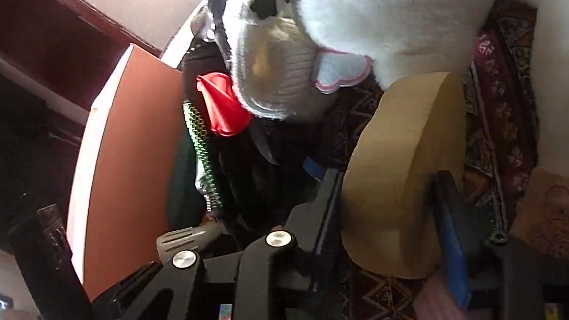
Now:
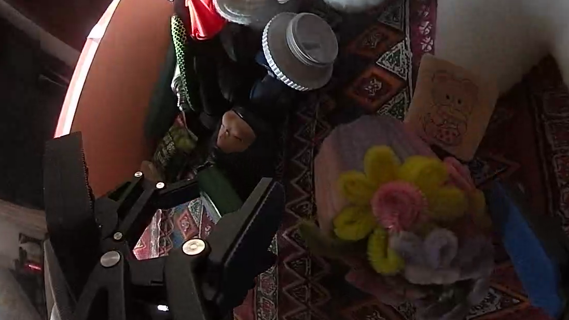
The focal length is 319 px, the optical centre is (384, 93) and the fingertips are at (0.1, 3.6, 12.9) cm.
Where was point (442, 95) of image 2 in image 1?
[555, 210]
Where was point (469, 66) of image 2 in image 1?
out of view
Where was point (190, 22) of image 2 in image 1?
[208, 113]
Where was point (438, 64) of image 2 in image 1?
[554, 178]
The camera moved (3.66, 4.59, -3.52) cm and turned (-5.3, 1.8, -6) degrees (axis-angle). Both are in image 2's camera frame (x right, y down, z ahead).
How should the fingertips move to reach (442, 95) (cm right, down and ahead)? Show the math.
Match in image 1: (555, 210)
Lens distortion: too large to triangulate
Depth by eye ≈ 16.0 cm
Right of the camera = (x - centre x) × depth / focal length = (442 - 384) × 16.0 / 319 = 2.9 cm
Down from the camera = (y - centre y) × depth / focal length = (95 - 93) × 16.0 / 319 = 0.1 cm
Offset = (right, down, depth) - fingertips = (2.9, 0.1, 16.0) - (0.1, 3.6, 12.9) = (2.8, -3.5, 3.1) cm
Would the fingertips close on that exact spot? no
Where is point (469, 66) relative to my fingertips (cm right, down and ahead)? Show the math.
Match in image 1: out of view, so can't triangulate
Depth by eye ≈ 14.9 cm
Right of the camera = (x - centre x) × depth / focal length = (469 - 384) × 14.9 / 319 = 4.0 cm
Down from the camera = (y - centre y) × depth / focal length = (66 - 93) × 14.9 / 319 = -1.3 cm
Offset = (right, down, depth) - fingertips = (4.0, -1.3, 14.9) - (0.1, 3.6, 12.9) = (3.9, -4.9, 2.0) cm
Would the fingertips close on that exact spot? no
